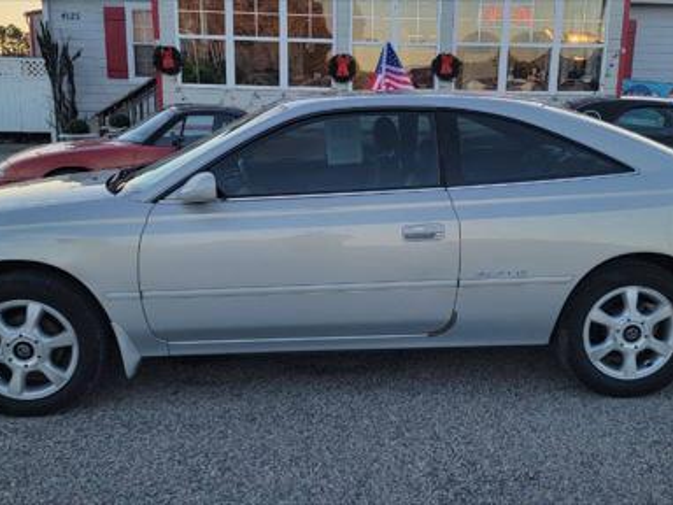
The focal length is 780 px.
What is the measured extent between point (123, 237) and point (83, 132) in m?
12.6

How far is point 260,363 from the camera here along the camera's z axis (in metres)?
4.33

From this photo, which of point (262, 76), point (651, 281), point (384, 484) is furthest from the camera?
point (262, 76)

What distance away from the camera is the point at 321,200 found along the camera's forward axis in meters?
3.61

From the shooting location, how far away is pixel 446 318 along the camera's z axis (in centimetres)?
369

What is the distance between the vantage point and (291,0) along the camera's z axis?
1368 centimetres

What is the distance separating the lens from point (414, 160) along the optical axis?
3707mm

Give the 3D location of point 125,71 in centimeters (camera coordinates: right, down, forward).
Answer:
(-477, -411, 1785)

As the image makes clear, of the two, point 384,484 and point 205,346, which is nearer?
point 384,484

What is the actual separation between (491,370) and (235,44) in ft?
35.9

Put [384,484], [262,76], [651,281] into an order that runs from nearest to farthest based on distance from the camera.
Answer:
[384,484] → [651,281] → [262,76]

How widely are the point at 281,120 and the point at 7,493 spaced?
1970 millimetres

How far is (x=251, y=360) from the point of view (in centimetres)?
439

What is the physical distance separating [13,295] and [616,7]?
42.6ft

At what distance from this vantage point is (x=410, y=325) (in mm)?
3695

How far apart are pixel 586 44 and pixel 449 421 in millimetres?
12065

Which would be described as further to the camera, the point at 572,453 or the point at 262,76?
the point at 262,76

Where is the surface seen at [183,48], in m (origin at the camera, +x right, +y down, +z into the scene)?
(-2.71, -3.63, 13.95)

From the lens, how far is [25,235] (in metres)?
3.54

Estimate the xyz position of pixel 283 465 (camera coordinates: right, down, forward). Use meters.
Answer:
(-0.22, 0.87, 3.20)

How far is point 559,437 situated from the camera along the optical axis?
11.2 feet

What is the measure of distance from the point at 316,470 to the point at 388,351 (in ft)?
4.72
